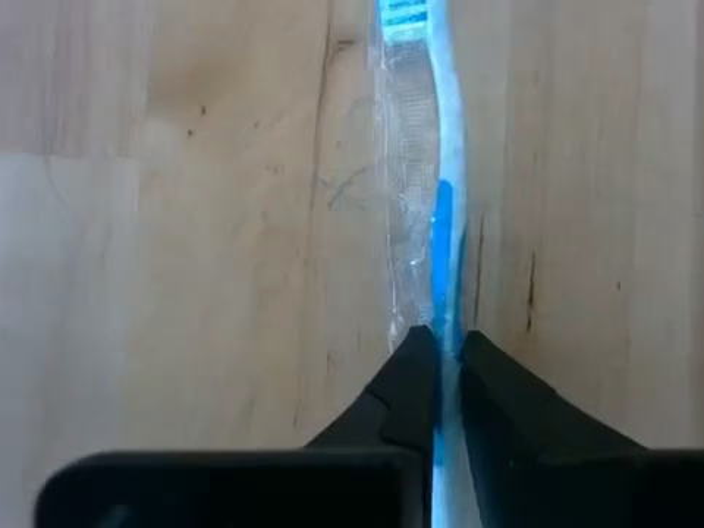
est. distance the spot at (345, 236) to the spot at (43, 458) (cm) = 8.2
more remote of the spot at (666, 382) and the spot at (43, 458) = spot at (43, 458)
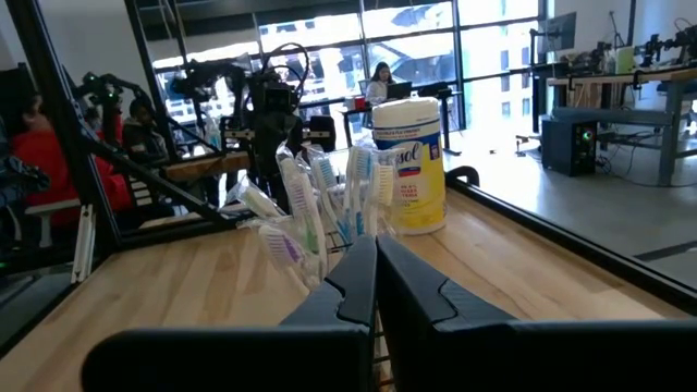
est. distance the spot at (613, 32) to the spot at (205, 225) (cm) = 437.4
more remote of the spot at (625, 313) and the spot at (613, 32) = spot at (613, 32)
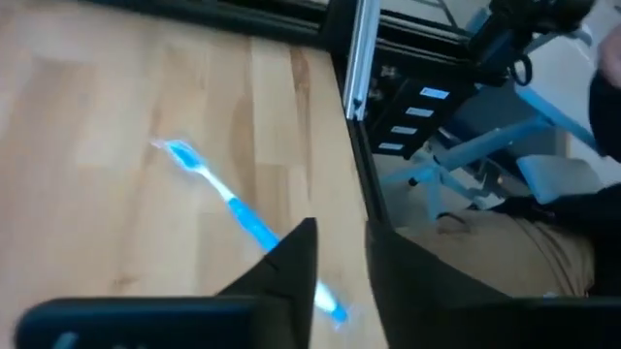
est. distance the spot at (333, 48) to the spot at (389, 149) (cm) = 23.9
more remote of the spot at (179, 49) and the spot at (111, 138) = spot at (179, 49)
